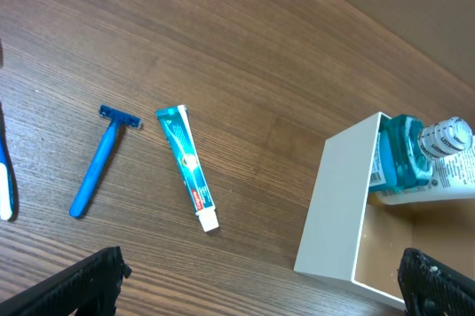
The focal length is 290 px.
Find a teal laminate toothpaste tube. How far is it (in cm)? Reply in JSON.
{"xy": [171, 115], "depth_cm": 31.9}
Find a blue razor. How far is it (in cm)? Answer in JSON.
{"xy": [121, 118], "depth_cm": 29.5}
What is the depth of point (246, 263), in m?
0.320
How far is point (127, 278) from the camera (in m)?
0.272
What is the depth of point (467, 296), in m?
0.064
